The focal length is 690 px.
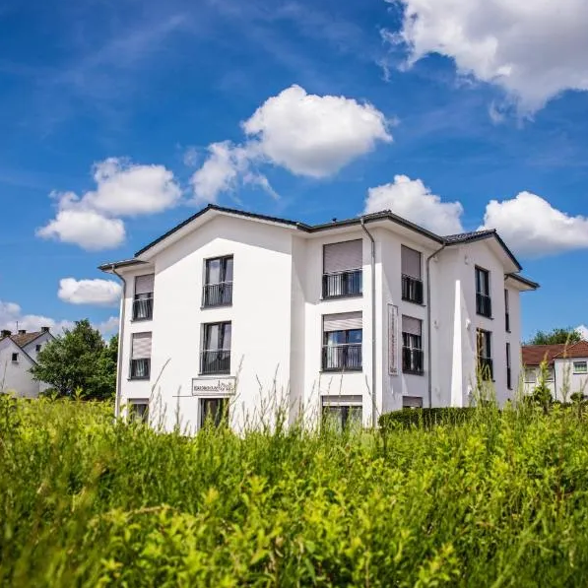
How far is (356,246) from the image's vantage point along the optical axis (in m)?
25.7

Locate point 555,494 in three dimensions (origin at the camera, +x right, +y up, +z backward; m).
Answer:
(1.87, -1.44, -4.95)

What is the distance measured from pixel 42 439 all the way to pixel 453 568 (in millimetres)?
3340

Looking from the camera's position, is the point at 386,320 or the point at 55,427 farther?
the point at 386,320

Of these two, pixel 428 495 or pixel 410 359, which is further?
pixel 410 359

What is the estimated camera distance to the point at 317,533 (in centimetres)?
320

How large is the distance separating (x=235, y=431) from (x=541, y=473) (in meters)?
2.71

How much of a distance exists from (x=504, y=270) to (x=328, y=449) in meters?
29.3

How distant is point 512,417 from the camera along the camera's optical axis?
7.06 meters

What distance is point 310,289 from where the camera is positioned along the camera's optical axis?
26218 millimetres

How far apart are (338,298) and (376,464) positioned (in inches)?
801

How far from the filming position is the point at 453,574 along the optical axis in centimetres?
355

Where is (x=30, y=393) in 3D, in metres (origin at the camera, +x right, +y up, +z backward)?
(-22.51, -8.48, -58.74)

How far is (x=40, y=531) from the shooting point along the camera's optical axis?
10.9ft

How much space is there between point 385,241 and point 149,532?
22.4m

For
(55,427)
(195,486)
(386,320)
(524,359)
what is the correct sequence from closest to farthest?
1. (195,486)
2. (55,427)
3. (386,320)
4. (524,359)

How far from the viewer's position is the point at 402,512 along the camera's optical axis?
393cm

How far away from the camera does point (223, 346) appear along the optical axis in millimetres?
27675

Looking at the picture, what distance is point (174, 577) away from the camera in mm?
2919

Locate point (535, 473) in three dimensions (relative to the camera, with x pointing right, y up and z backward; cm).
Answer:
(186, -138, -532)

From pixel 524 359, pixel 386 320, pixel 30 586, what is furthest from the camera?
pixel 524 359

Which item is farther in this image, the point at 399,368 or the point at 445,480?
the point at 399,368

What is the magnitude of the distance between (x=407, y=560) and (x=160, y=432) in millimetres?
2866
